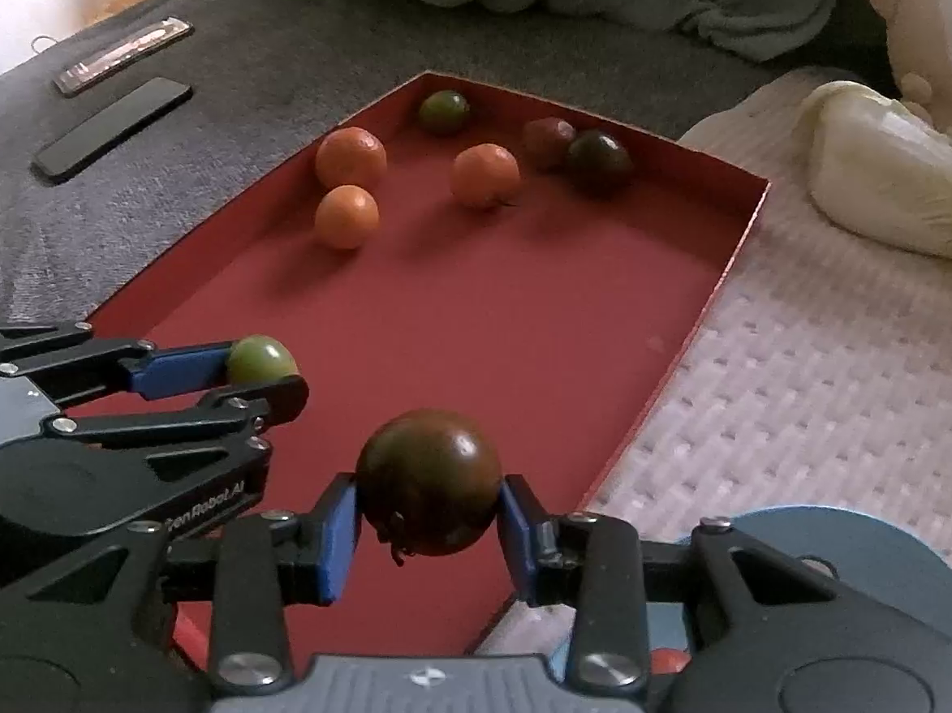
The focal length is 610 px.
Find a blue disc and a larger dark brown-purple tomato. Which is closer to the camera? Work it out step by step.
Blue disc: pixel (863, 553), depth ≈ 17.9 cm
Larger dark brown-purple tomato: pixel (430, 482), depth ≈ 12.9 cm
Comparison: 12.9 < 17.9
Answer: larger dark brown-purple tomato
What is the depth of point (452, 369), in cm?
26.8
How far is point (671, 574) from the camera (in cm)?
8.8
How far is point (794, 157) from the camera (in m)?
0.332
